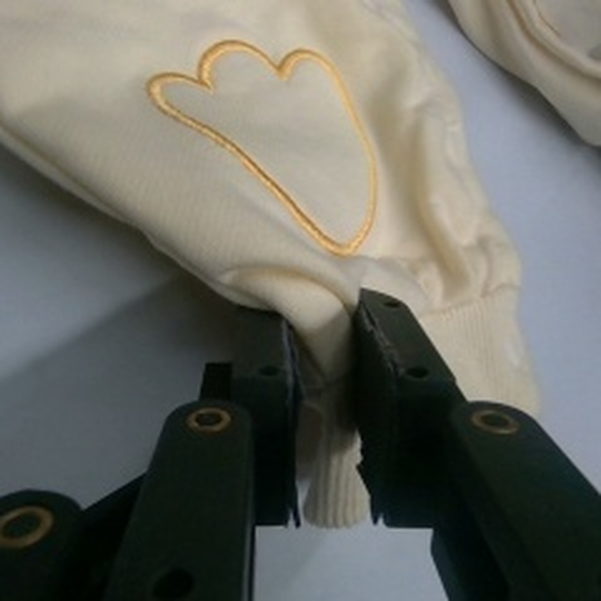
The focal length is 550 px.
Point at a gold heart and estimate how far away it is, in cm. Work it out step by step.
Location: (229, 46)
Edge pixels: (205, 52), (374, 194)
Span in pixels = √((374 - 205)² + (194 - 52)²) = 221 px
Physical span ≈ 5.2 cm
Distance from the camera = focal length × physical span / span in pixels = 550 × 5.2 / 221 = 12.9 cm
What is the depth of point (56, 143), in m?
0.08
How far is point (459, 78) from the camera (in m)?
0.20
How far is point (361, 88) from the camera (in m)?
0.16
